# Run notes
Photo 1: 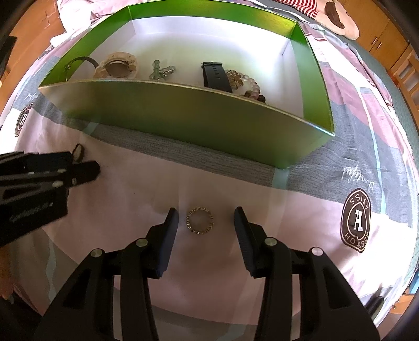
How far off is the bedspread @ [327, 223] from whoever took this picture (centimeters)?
12.8 cm.
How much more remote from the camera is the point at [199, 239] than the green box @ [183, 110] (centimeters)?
2.5 cm.
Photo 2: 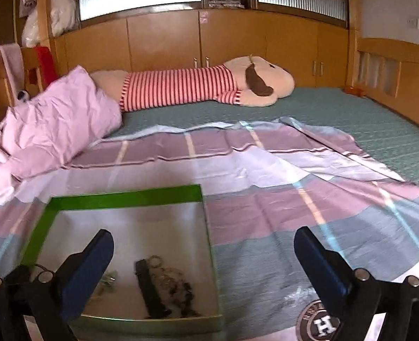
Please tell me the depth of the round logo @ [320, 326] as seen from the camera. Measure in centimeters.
19.6 cm.
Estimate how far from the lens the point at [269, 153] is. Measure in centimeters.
51.8 cm.
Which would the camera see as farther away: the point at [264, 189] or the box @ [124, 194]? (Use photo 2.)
The point at [264, 189].
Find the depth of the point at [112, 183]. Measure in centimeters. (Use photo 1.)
13.3 cm.
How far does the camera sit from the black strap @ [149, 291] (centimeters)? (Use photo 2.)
25.5 cm.
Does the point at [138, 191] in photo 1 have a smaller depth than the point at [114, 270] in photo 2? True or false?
True.
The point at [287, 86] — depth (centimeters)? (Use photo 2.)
96.7 cm.
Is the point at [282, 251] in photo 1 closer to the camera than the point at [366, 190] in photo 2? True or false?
True.
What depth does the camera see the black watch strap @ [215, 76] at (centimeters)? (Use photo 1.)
12.5 cm.
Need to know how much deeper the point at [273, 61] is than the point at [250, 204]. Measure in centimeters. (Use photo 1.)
5.7 cm.
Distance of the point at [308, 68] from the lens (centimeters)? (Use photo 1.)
10.7 cm.
